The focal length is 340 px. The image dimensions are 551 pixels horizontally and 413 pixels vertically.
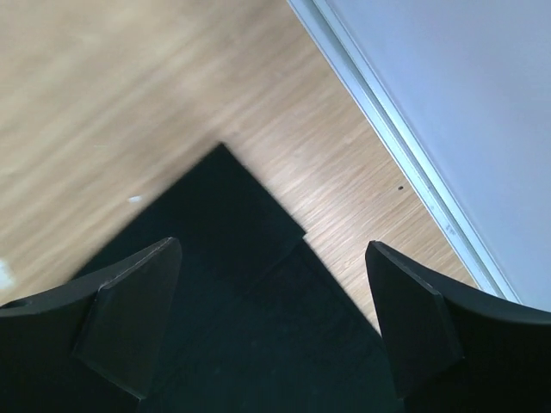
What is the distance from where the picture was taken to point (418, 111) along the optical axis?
28.7cm

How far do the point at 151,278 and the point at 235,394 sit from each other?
0.228 metres

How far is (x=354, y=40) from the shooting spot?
0.284m

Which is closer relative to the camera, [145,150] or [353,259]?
[145,150]

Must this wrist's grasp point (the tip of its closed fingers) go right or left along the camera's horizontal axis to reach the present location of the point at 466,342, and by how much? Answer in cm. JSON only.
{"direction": "right", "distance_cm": 4.3}

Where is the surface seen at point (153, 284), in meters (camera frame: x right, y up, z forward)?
(-0.043, -0.028, 0.118)

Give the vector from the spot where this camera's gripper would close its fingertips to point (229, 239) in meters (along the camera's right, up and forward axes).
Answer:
(-0.036, -0.009, 0.124)

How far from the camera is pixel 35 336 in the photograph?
0.200 ft

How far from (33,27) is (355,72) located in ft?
0.808

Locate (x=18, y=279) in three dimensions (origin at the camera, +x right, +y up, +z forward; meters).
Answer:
(-0.198, -0.056, 0.255)

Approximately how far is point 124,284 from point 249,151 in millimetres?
181

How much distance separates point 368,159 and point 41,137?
24.9cm

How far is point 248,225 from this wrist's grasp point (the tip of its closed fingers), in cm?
12.6

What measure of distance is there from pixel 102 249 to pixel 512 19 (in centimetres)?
29.3

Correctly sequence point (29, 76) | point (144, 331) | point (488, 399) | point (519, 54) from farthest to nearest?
point (29, 76)
point (519, 54)
point (144, 331)
point (488, 399)

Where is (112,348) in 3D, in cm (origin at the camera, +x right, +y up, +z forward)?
(-4.4, -3.8, 8.9)

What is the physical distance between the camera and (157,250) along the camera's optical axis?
12.4cm

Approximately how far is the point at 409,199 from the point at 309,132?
10.4 cm

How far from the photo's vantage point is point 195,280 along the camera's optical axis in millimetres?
275

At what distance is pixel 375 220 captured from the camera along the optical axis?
0.943ft

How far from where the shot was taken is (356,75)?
11.64 inches

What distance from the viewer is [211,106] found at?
10.03 inches

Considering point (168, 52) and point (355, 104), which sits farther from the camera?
point (355, 104)

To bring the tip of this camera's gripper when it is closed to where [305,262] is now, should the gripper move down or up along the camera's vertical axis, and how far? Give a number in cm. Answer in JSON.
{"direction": "down", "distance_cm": 3.0}

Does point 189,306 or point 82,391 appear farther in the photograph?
point 189,306

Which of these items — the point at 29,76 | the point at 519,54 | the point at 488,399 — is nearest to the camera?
the point at 488,399

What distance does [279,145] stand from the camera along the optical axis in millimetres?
266
